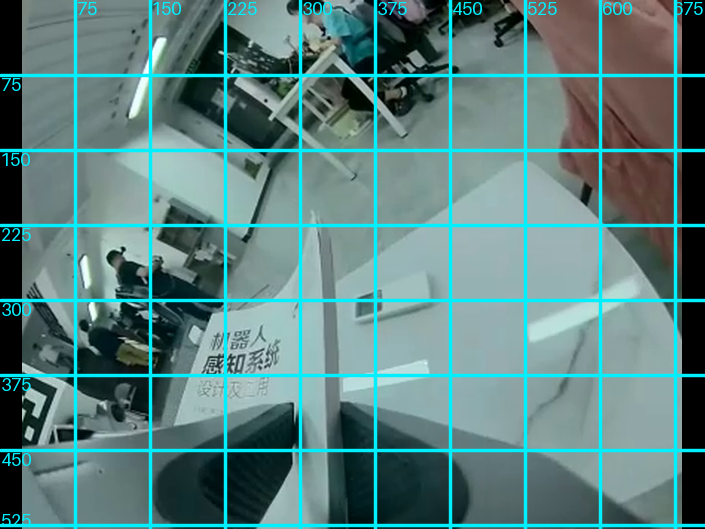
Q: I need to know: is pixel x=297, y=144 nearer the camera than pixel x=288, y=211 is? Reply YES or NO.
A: NO.
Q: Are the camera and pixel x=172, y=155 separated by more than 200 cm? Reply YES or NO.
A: YES.
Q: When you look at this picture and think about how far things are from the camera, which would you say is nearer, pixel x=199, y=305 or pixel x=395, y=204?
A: Pixel x=395, y=204.
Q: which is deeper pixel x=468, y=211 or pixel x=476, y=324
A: Pixel x=468, y=211.
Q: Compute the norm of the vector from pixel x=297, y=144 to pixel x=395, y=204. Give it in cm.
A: 366 cm.
